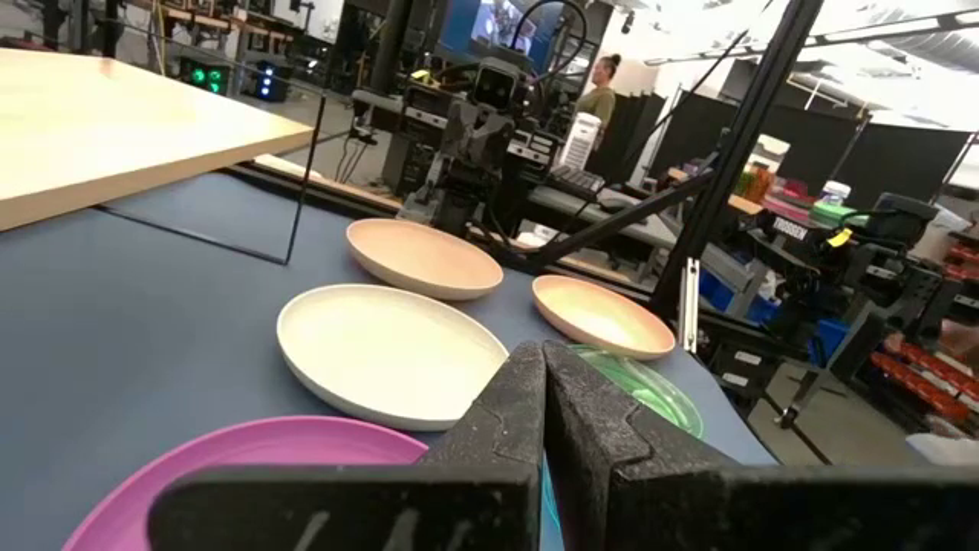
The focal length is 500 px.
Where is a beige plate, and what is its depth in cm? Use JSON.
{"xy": [409, 253], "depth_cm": 61.0}
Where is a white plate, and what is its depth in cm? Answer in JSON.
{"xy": [389, 352], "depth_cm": 40.5}
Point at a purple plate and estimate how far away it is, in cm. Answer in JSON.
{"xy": [283, 441], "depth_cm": 26.8}
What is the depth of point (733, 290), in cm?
241.9
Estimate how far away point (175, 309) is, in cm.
37.4
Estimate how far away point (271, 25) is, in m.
4.351
